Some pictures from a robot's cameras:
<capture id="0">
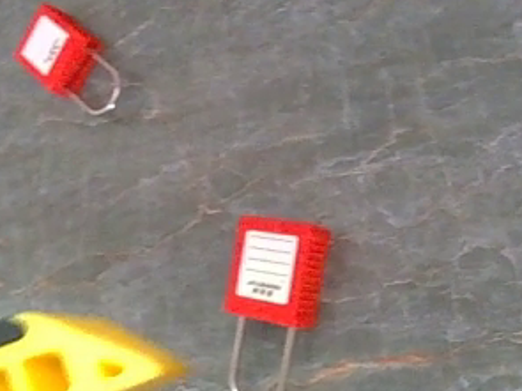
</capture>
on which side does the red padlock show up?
left
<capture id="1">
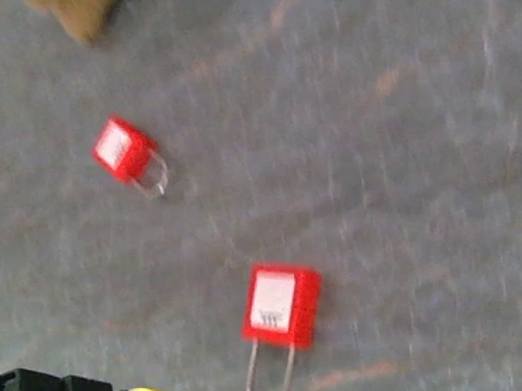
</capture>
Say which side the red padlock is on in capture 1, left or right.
left
